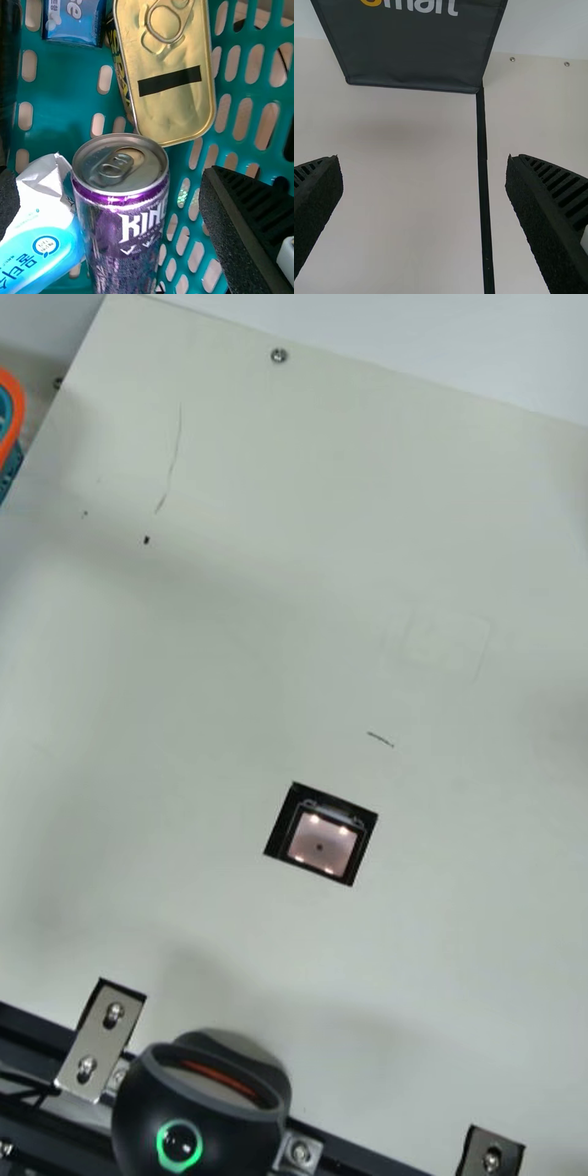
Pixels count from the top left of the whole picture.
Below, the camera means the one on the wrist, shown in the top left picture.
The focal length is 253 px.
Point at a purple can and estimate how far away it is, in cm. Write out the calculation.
Location: (127, 252)
Edge pixels: (80, 221), (163, 221)
Size in the image = 163 - 80 = 83 px
Physical size: about 4.9 cm
Depth = focal length * physical size / size in the image = 253 * 4.9 / 83 = 14.9 cm
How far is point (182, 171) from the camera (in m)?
0.200
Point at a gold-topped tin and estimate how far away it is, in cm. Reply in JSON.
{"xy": [171, 77], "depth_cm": 15.7}
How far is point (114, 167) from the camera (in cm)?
13.4
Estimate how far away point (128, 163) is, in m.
0.137
